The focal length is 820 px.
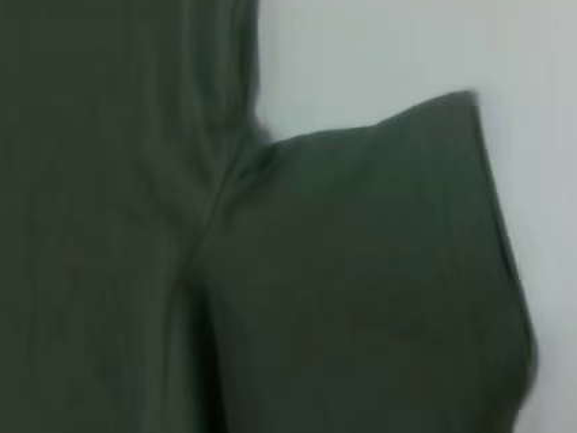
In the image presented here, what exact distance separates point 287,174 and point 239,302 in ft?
0.172

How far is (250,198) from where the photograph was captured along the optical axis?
321 mm

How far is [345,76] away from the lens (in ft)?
1.034

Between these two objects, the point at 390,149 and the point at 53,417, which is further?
the point at 53,417

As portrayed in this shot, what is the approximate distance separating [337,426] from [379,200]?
0.264 feet

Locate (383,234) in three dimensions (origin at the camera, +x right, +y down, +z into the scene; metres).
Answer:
(0.033, 0.006, 0.288)

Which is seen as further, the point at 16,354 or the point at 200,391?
the point at 16,354

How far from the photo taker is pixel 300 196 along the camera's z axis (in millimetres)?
310

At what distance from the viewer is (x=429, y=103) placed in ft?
0.956

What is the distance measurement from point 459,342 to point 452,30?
11.0 cm

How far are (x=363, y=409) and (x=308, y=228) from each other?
70 mm

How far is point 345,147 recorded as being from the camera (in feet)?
1.005

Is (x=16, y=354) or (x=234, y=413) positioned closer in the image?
(x=234, y=413)

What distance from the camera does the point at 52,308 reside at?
36.8cm

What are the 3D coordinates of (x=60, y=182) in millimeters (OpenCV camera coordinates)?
(-107, -16, 387)

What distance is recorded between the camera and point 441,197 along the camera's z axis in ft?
0.917

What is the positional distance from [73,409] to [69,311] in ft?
0.143

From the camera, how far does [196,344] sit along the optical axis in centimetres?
31.9

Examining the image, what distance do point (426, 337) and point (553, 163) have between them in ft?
0.223

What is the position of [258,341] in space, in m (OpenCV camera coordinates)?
(-0.011, 0.047, 0.306)

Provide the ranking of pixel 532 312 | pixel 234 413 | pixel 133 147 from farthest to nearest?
pixel 133 147, pixel 234 413, pixel 532 312

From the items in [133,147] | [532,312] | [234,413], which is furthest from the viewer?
[133,147]

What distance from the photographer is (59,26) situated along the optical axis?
1.382 feet
